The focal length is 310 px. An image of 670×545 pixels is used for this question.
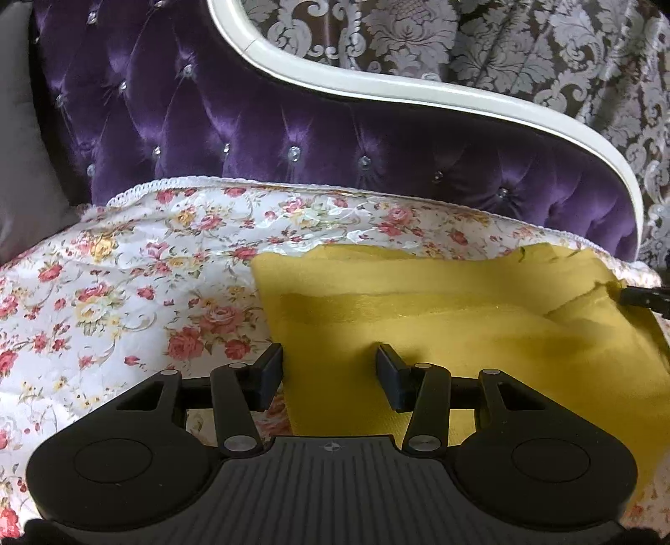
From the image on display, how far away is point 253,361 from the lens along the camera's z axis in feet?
0.56

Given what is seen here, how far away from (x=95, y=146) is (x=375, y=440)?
473mm

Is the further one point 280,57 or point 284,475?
point 280,57

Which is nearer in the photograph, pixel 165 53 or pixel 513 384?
pixel 513 384

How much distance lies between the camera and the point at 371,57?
0.36 m

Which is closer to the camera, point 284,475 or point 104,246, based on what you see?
point 284,475

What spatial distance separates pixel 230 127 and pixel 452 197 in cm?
30.5

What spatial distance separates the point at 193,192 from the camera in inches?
12.34

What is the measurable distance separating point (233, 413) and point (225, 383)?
0.02m

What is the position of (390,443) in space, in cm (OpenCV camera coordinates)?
(1.3, 3.6, 6.2)

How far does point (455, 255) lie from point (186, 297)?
0.809 ft

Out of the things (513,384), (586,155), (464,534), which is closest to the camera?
(464,534)

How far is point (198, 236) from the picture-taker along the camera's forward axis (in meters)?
0.27

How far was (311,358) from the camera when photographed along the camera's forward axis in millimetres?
138

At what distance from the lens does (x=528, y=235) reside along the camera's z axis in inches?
13.76

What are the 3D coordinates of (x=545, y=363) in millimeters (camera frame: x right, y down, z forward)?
(130, 50, 152)

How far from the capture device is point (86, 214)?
30.1 centimetres

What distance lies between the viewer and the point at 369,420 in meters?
0.13

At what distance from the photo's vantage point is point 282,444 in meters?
0.06

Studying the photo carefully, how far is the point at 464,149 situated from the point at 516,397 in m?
0.36

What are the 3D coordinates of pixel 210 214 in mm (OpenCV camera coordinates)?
(-124, -68, 298)

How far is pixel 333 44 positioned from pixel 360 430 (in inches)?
17.81

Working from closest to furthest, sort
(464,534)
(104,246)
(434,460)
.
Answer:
(464,534) < (434,460) < (104,246)
